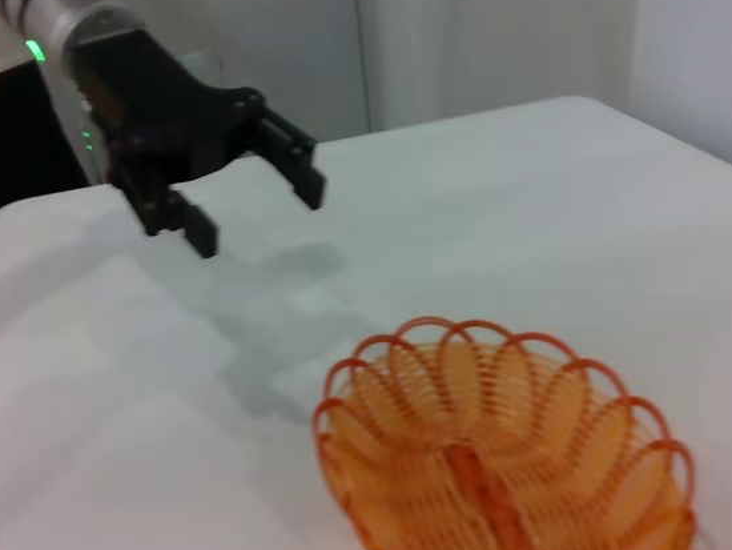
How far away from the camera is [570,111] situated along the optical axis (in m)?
0.855

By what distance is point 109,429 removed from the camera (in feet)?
1.462

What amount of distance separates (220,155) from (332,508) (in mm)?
175

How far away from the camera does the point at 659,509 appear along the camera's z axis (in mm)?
307

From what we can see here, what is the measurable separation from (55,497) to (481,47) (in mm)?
976

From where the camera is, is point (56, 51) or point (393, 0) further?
point (393, 0)

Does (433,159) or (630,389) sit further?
(433,159)

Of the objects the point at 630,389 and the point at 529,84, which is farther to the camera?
the point at 529,84

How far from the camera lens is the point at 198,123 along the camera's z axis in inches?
14.20

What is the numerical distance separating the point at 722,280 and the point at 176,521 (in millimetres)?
375

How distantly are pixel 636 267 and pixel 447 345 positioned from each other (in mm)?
221

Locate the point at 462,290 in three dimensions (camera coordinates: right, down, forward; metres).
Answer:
(0.066, 0.011, 0.548)

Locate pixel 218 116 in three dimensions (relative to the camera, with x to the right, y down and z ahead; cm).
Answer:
(-6.7, -7.2, 36.7)

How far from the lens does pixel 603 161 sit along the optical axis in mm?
727

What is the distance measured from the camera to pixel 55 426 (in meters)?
0.451

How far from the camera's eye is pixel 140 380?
48.4 centimetres

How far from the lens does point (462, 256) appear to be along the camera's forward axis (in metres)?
0.590

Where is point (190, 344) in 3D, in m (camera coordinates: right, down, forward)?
(-0.112, 0.044, 0.514)

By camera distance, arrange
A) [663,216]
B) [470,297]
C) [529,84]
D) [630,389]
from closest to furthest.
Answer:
[630,389] → [470,297] → [663,216] → [529,84]

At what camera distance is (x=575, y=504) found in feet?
1.098

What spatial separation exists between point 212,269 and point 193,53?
132.8 centimetres

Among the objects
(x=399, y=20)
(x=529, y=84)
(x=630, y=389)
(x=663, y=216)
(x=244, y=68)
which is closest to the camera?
(x=630, y=389)

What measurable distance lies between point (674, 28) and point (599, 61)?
5.31 inches
